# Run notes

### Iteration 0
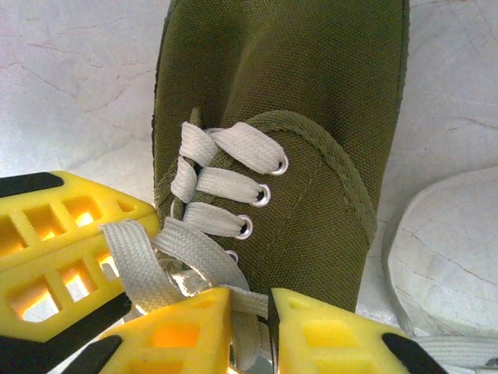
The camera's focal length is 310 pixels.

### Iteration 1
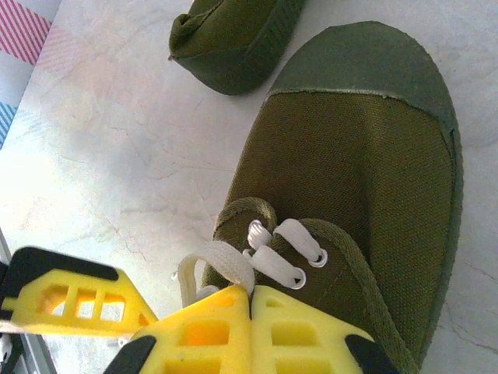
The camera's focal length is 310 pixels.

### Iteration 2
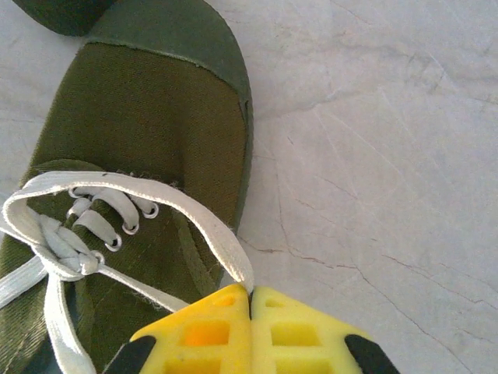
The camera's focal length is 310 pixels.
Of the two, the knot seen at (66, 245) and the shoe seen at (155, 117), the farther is the shoe.
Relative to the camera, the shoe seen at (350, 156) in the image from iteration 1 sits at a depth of 125 mm.
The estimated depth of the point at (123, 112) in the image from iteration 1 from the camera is 317 mm.
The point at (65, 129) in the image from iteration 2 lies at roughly 126 mm from the camera.
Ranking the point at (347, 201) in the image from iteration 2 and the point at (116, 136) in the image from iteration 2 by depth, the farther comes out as the point at (347, 201) in the image from iteration 2.
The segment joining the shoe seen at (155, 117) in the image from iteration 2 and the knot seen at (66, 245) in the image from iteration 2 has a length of 62 mm.
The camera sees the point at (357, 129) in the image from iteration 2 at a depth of 167 mm.
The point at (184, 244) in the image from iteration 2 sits 125 mm from the camera.
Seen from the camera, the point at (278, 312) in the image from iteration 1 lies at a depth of 74 mm.
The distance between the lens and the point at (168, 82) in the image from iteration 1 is 281 mm.
